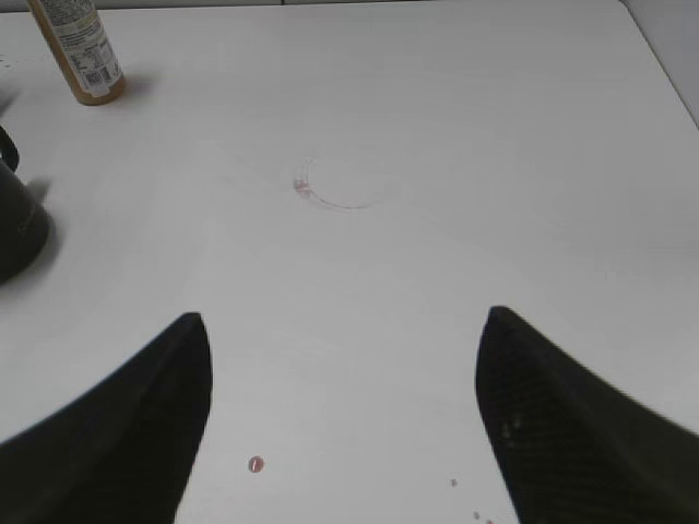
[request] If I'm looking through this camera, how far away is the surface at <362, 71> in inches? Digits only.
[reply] 21.5
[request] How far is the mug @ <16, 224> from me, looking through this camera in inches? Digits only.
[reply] 14.9
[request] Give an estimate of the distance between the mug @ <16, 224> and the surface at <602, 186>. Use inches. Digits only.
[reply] 17.4
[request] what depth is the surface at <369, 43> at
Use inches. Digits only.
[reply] 22.7
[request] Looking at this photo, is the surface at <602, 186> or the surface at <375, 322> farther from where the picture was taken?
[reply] surface at <602, 186>
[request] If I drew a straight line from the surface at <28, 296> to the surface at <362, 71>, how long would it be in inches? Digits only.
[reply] 14.1
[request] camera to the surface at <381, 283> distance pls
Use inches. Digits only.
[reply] 15.2
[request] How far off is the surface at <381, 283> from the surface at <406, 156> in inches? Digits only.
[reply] 5.3
